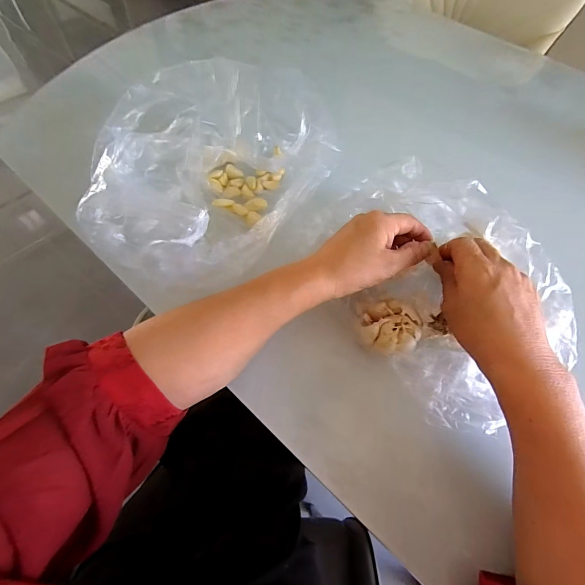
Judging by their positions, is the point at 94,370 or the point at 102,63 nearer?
the point at 94,370

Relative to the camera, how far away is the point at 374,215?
0.268 meters

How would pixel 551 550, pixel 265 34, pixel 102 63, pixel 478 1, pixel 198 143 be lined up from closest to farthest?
pixel 551 550 → pixel 198 143 → pixel 102 63 → pixel 265 34 → pixel 478 1

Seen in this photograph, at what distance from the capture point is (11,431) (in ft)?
0.651

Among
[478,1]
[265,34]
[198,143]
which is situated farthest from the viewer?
[478,1]

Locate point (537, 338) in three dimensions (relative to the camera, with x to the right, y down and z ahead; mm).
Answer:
(175, 33, 226)

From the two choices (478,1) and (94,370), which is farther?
(478,1)

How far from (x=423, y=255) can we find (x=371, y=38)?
575 millimetres

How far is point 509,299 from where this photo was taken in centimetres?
23.3

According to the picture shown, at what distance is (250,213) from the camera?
0.371 meters

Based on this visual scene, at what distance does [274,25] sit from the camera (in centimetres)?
60.5

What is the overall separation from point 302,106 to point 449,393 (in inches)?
21.60

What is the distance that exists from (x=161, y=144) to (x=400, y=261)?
31.3 cm

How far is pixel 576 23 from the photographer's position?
0.870m

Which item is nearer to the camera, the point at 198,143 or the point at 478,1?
the point at 198,143

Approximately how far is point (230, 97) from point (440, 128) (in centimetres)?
49.8

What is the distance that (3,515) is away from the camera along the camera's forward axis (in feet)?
0.554

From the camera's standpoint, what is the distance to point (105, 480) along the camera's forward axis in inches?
8.44

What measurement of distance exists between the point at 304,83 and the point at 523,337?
0.567 m

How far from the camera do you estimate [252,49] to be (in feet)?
1.844

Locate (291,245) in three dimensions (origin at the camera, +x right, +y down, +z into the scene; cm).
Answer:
(-0.2, -5.1, 34.2)

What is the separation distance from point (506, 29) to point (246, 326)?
0.871m

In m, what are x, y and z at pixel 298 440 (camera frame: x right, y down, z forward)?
(0.005, 0.126, 0.269)
